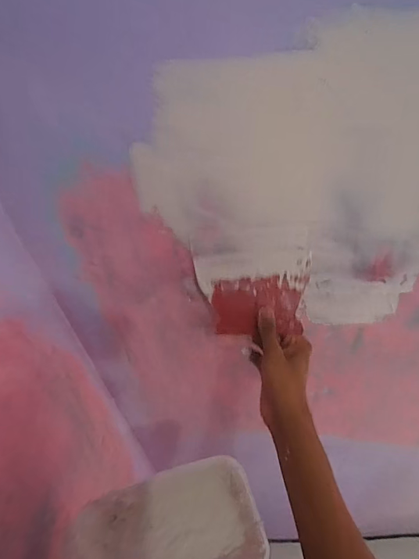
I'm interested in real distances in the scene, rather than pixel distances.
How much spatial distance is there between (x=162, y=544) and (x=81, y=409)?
192mm

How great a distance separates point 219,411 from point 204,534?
0.27 meters

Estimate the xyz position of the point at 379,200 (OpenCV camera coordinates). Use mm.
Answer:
(165, -75, 352)

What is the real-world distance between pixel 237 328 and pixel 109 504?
233mm

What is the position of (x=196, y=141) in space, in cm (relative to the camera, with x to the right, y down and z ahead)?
(-0.8, -11.2, 32.8)

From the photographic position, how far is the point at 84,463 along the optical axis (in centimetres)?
50.4

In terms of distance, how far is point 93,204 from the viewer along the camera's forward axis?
37.8cm

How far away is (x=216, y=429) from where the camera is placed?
711 mm

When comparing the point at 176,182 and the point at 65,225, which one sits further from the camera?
the point at 65,225

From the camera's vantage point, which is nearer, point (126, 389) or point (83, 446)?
point (83, 446)

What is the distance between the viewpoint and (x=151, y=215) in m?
0.38

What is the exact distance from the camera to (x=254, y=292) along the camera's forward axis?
432 mm

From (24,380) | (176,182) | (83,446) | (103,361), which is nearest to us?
(176,182)

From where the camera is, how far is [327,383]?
1.927ft

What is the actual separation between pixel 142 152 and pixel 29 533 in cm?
37.0

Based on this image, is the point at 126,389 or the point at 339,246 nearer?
the point at 339,246

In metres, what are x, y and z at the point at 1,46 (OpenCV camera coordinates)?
(-0.161, -0.183, 0.344)

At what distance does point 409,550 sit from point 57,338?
1.56 m

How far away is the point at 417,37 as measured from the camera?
0.863 ft

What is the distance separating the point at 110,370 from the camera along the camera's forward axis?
1.856 ft

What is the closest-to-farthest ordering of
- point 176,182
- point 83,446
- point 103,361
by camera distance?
1. point 176,182
2. point 83,446
3. point 103,361

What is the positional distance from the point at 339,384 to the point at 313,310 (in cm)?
19.2

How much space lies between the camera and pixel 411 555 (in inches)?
49.81
